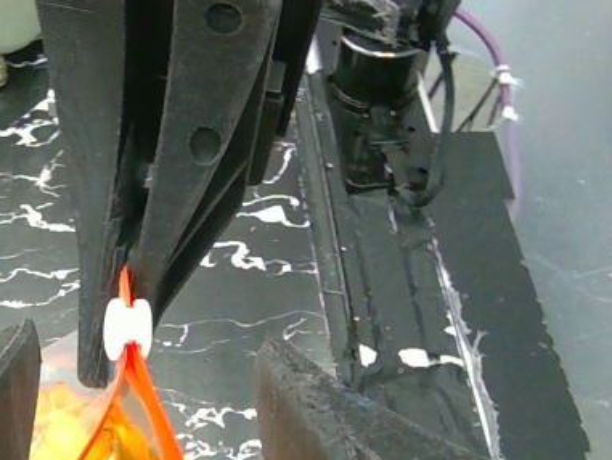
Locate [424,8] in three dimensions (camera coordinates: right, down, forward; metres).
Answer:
(0.072, -0.140, 0.472)

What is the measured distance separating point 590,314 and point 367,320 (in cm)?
13.9

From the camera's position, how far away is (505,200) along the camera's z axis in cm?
53.1

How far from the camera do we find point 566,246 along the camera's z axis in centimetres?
51.2

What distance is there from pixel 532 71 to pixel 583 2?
10.3cm

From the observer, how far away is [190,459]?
399 mm

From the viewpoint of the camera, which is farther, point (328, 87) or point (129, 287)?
point (328, 87)

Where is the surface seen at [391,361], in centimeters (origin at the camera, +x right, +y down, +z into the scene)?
(5.1, 8.2, 45.3)

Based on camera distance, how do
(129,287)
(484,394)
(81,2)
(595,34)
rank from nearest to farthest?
(81,2)
(129,287)
(484,394)
(595,34)

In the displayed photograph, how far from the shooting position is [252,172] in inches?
8.87

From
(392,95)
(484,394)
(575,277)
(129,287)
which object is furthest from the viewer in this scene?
(392,95)

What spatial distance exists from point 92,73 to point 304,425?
9.9cm

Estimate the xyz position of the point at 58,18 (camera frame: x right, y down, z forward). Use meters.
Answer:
(-0.055, -0.048, 0.150)

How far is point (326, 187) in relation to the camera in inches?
20.76

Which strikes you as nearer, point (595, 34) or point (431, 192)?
point (431, 192)

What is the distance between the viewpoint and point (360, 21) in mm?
485

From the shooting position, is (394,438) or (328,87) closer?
(394,438)

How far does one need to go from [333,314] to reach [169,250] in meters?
0.298

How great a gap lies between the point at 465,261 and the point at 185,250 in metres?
0.323

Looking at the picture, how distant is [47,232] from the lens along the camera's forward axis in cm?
48.2

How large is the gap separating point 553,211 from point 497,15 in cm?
20.9

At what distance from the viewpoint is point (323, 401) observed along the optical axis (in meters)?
0.104

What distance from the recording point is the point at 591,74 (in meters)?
0.613
